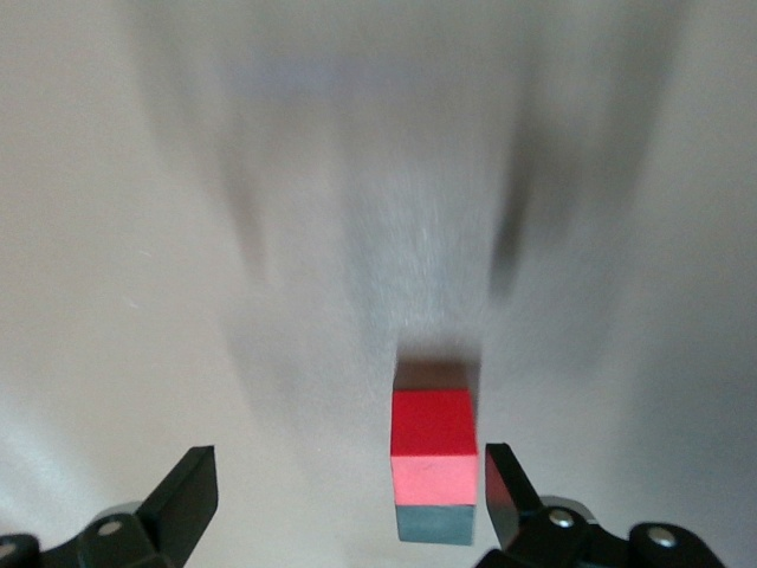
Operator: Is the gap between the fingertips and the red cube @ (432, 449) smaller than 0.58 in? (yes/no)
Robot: no
